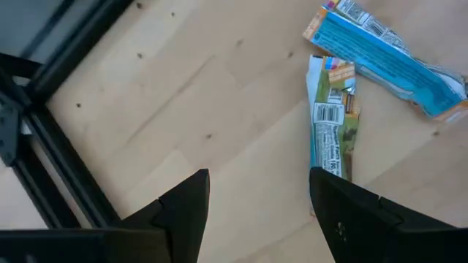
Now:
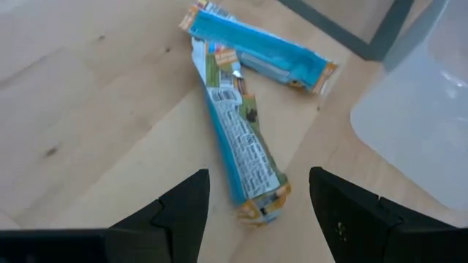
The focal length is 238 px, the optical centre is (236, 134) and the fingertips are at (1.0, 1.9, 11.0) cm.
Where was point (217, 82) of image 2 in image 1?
[325, 99]
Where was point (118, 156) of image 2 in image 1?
[241, 148]
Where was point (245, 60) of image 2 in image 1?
[364, 72]
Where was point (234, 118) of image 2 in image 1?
[327, 142]
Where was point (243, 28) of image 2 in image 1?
[372, 36]
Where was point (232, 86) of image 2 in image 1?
[340, 102]
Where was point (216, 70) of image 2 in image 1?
[327, 87]
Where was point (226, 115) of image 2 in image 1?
[322, 136]
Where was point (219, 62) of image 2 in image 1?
[332, 79]
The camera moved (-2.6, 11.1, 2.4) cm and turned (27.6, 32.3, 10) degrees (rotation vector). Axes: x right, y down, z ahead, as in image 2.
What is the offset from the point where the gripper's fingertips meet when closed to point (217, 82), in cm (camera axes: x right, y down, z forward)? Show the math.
In image 1: (325, 99)
Lens distortion: small
With the camera's turn undone = (325, 99) rotated by (-27.6, -32.3, -10) degrees = (188, 216)
Parallax in y = 216 - 82 = 134 px
Pixels from centre = 216 - 134 = 82 px
Depth = (focal length * move down - pixels from centre * move ahead) / parallax = (238 * 11.1 - 82 * 2.4) / 134 = (2641.8 - 196.8) / 134 = 2445 / 134 = 18.2 cm
Right of the camera = (x - centre x) * depth / focal length = (217 - 236) * 18.2 / 238 = -1.5 cm
Down from the camera = (y - centre y) * depth / focal length = (82 - 134) * 18.2 / 238 = -4.0 cm
Offset = (right, down, depth) - fingertips = (-1.5, -4.0, 18.2) - (1.0, 1.9, 11.0) = (-2.5, -5.9, 7.2) cm
Between the fingers? no
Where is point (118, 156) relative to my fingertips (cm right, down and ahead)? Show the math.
In image 1: (241, 148)
Lens distortion: small
With the camera's turn undone = (241, 148) rotated by (-27.6, -32.3, -10) degrees = (93, 309)
Parallax in y = 309 - 156 = 153 px
Pixels from centre = 309 - 134 = 175 px
Depth = (focal length * move down - pixels from centre * move ahead) / parallax = (238 * 11.1 - 175 * 2.4) / 153 = (2641.8 - 420) / 153 = 2221.8 / 153 = 14.5 cm
Right of the camera = (x - centre x) * depth / focal length = (118 - 236) * 14.5 / 238 = -7.2 cm
Down from the camera = (y - centre y) * depth / focal length = (156 - 134) * 14.5 / 238 = 1.3 cm
Offset = (right, down, depth) - fingertips = (-7.2, 1.3, 14.5) - (1.0, 1.9, 11.0) = (-8.2, -0.6, 3.5) cm
Between the fingers? no
